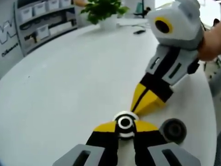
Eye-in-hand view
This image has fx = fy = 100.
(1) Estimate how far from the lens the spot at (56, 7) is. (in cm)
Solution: 134.1 cm
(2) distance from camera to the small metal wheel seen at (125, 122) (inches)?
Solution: 5.0 in
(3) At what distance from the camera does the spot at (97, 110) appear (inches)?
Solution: 6.7 in
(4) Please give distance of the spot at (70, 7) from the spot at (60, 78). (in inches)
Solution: 90.6 in
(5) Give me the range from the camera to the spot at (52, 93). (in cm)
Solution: 21.6 cm
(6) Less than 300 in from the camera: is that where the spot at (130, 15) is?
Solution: Yes
